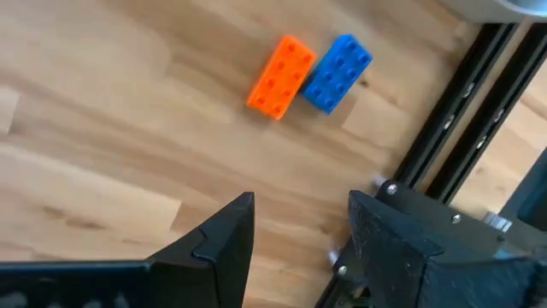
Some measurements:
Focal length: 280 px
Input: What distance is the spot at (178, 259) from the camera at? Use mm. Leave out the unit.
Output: 58
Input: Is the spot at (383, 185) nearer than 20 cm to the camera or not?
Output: no
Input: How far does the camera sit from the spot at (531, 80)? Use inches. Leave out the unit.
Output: 11.8
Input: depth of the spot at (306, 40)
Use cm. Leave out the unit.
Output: 24.8
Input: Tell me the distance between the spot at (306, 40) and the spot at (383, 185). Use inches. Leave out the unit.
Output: 6.5
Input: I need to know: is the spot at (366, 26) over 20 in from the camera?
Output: no
